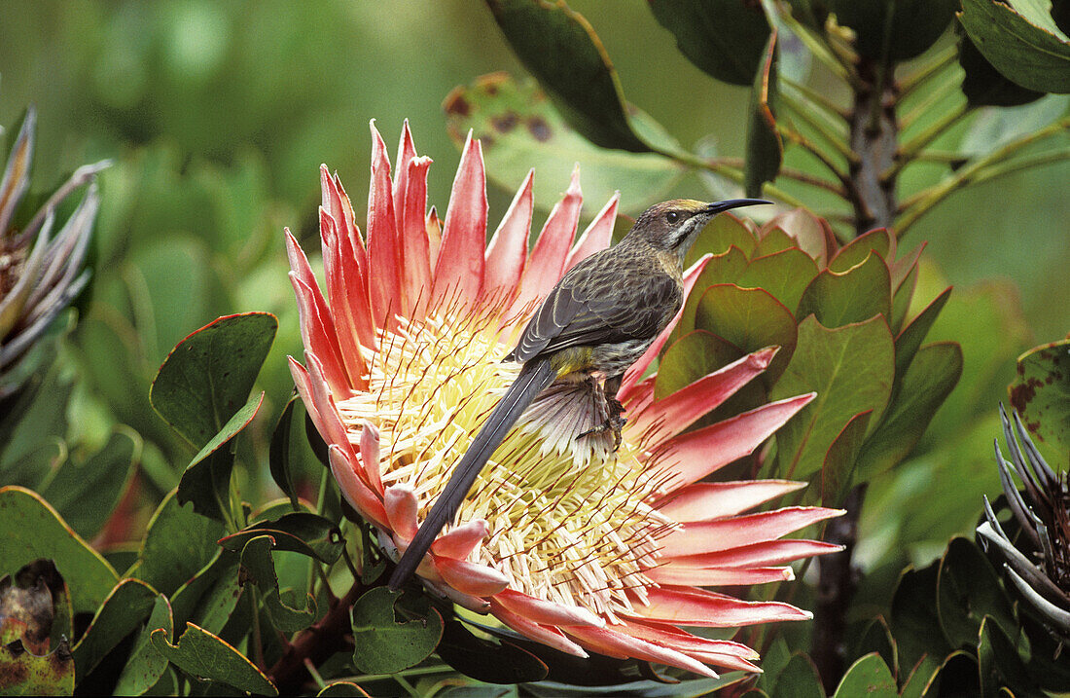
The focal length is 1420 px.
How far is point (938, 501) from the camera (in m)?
0.877
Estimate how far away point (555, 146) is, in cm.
88.1
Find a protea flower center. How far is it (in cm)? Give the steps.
Location: (527, 476)
Endpoints: (380, 342), (646, 582)
Span in pixels = sqrt((646 - 380)^2 + (582 - 342)^2) = 358 px
Physical span: about 16.3 cm
Distance from the camera = focal length * physical span / span in pixels = 1420 * 16.3 / 358 = 64.7 cm
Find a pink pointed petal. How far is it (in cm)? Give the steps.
Location: (382, 238)
Endpoints: (374, 120), (386, 325)
Span in pixels = sqrt((386 - 374)^2 + (325 - 120)^2) = 205 px
Physical span: about 9.5 cm
Distance from the camera = focal length * physical span / span in pixels = 1420 * 9.5 / 205 = 65.8 cm
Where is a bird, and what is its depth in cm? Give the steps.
Location: (584, 337)
Endpoints: (387, 584), (731, 200)
Span in pixels = sqrt((731 - 387)^2 + (584 - 200)^2) = 516 px
Physical span: about 21.8 cm
Distance from the camera = focal length * physical span / span in pixels = 1420 * 21.8 / 516 = 60.0 cm
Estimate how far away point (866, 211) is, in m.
0.790
